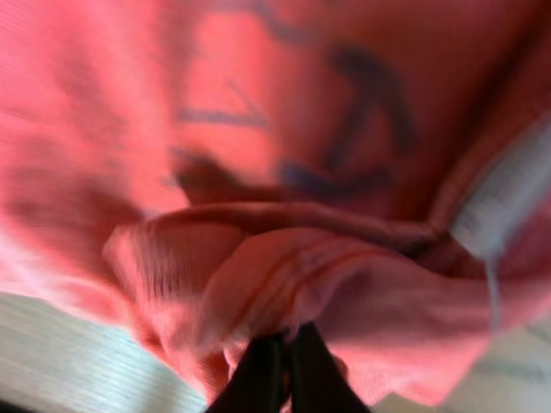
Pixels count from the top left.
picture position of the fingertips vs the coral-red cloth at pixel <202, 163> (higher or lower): lower
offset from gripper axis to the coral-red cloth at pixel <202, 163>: left: 1 inch; up: 1 inch
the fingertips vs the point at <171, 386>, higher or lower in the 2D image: higher
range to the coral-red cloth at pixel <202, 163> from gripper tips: 3 inches
